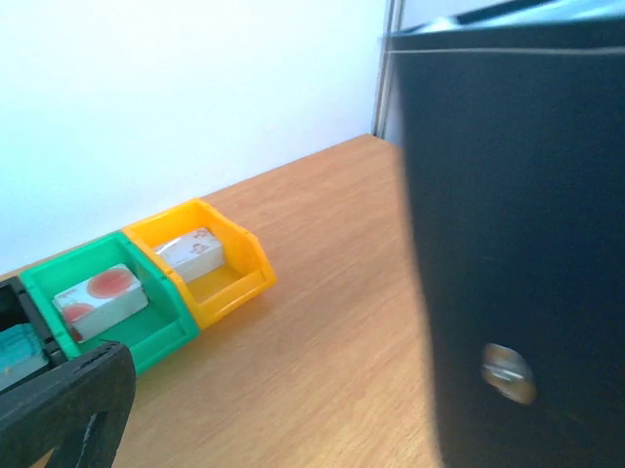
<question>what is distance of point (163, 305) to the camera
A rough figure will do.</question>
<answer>46 cm.</answer>
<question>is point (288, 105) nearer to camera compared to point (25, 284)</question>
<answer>No.</answer>
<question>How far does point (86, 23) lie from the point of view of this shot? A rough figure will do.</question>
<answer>47 cm.</answer>
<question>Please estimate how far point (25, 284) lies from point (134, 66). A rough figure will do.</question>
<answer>32 cm.</answer>
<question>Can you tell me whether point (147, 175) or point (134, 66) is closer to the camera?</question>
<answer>Point (134, 66).</answer>
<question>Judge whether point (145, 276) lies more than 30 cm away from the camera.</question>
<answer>Yes.</answer>
